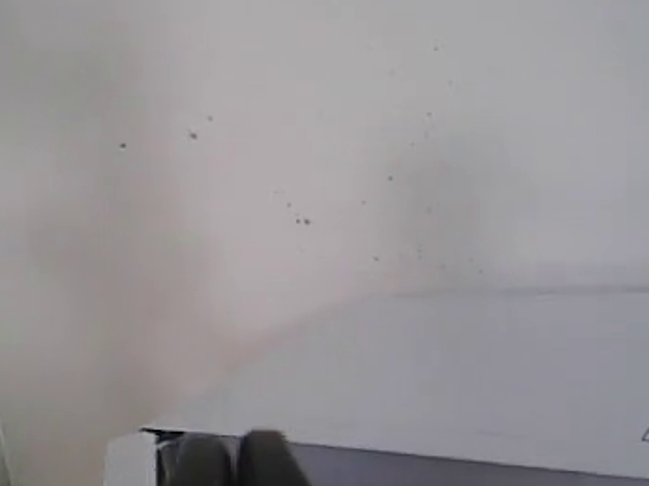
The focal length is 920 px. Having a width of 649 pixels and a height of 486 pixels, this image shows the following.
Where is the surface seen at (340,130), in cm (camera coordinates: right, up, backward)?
(1.3, 9.3, -76.7)

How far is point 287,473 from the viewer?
4.03 inches

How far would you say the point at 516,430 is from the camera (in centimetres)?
44.7

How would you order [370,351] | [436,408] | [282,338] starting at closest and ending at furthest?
[436,408]
[370,351]
[282,338]

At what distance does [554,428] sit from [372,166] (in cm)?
35.7

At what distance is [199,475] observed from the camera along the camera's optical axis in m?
0.100

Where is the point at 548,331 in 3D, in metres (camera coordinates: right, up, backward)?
(0.138, -0.055, -0.593)

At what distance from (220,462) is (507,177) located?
0.616m

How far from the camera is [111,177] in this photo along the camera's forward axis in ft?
3.044

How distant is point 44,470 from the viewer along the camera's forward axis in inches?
44.33

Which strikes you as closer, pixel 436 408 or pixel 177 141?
pixel 436 408

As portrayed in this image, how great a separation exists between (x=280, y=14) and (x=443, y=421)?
0.419m

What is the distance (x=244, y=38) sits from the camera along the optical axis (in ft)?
2.615

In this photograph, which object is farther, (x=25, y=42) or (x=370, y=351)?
(x=25, y=42)

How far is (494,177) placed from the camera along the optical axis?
0.704 metres

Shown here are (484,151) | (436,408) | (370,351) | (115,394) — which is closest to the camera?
(436,408)

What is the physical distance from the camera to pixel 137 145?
89.7 centimetres

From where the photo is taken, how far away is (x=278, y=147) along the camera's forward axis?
80.6cm

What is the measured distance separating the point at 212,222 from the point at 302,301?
118 millimetres

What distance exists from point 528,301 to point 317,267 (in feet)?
0.674

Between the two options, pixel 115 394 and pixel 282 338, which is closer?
pixel 282 338

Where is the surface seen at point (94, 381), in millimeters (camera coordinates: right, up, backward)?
(-261, -158, -1030)

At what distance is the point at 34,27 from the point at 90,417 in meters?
0.442
